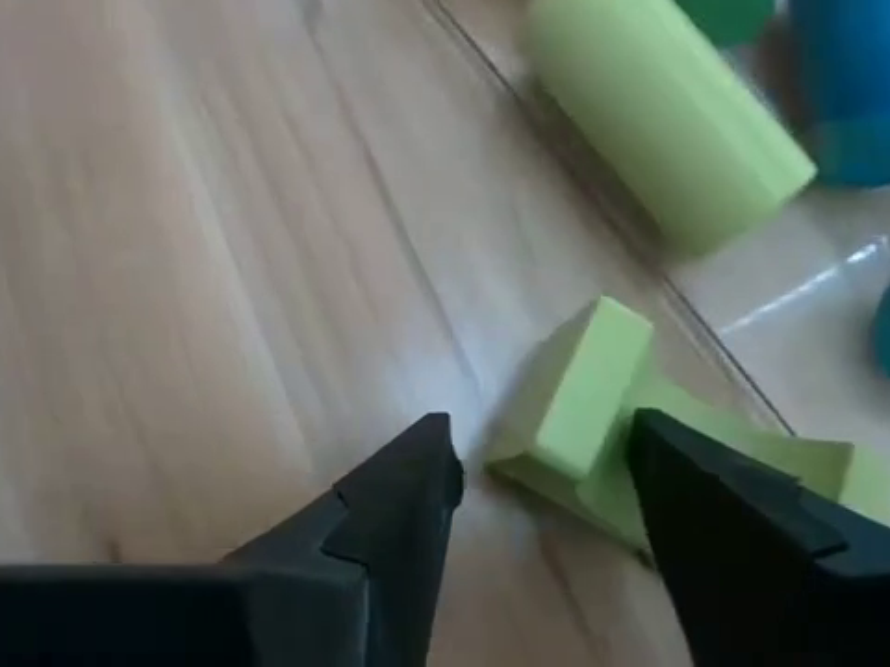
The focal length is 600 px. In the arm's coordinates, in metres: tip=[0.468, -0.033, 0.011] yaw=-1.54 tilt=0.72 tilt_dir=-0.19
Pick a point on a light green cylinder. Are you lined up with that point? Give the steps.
Light green cylinder: at (668, 123)
Where the gripper would land, going straight down: (551, 438)
Offset right in the image ≈ 0.019 m
Offset up in the image ≈ 0.057 m
Image right, in the arm's axes = (cos(yaw), sin(yaw)) = (cos(-1.54), sin(-1.54)) = (0.031, -1.000)
Image up, in the arm's axes = (-sin(yaw), cos(yaw)) = (1.000, 0.031)
Move = offset right · image right + offset up · image up = 0.019 · (0.031, -1.000) + 0.057 · (1.000, 0.031) = (0.058, -0.017) m
New position = tip + move = (0.468, -0.033) + (0.058, -0.017) = (0.526, -0.050) m
Distance to move = √(0.058² + (-0.017)²) = 0.060 m
Lined up (within 0.02 m)? 0.060 ≥ 0.02, so no
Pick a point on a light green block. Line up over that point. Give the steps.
Light green block: at (579, 393)
Where the gripper would land, going straight down: (551, 438)
Offset right in the image ≈ 0.000 m
Offset up in the image ≈ 0.005 m
Image right, in the arm's axes = (cos(yaw), sin(yaw)) = (cos(-1.54), sin(-1.54)) = (0.031, -1.000)
Image up, in the arm's axes = (-sin(yaw), cos(yaw)) = (1.000, 0.031)
Move = offset right · image right + offset up · image up = 0.000 · (0.031, -1.000) + 0.005 · (1.000, 0.031) = (0.005, 0.000) m
New position = tip + move = (0.468, -0.033) + (0.005, 0.000) = (0.473, -0.033) m
Distance to move = √(0.005² + 0.000²) = 0.005 m
Lined up before moving (within 0.02 m)? 0.005 < 0.02, so yes
